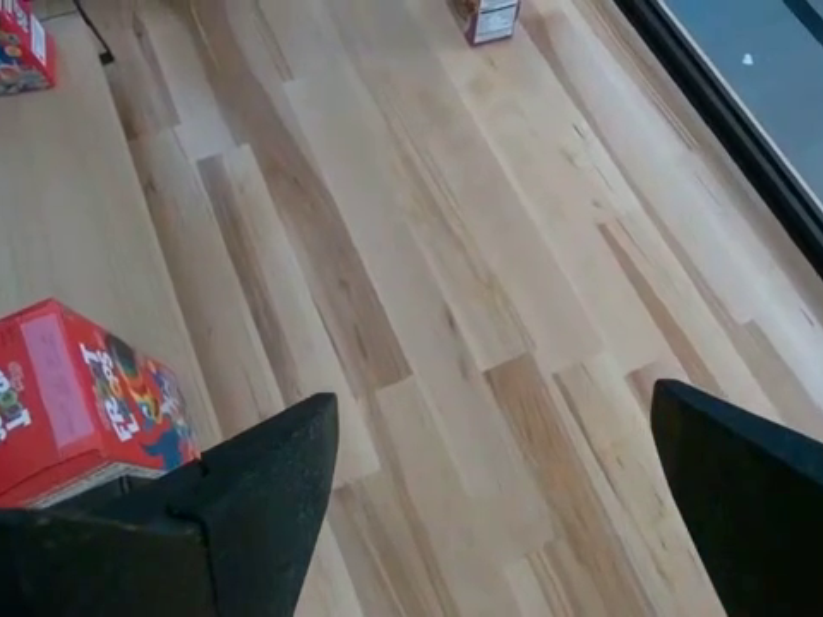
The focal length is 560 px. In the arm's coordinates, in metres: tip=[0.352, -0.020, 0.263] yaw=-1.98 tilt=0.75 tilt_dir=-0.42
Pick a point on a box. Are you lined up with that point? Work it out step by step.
Box: at (69, 401)
Going straight down, the gripper lands at: (456, 498)
Offset right in the picture ≈ -0.151 m
Offset up in the picture ≈ 0.023 m
Picture right, in the arm's axes = (cos(yaw), sin(yaw)) = (cos(-1.98), sin(-1.98)) = (-0.398, -0.917)
Picture up, in the arm's axes = (-sin(yaw), cos(yaw)) = (0.917, -0.398)
Move = offset right * picture right + offset up * picture up = -0.151 * (-0.398, -0.917) + 0.023 * (0.917, -0.398) = (0.081, 0.129) m
Goal = tip + move = (0.352, -0.020) + (0.081, 0.129) = (0.433, 0.109) m
Length of the move = sqrt(0.081^2 + 0.129^2) = 0.152 m
Lined up (within 0.02 m)? 0.152 >= 0.02, so no
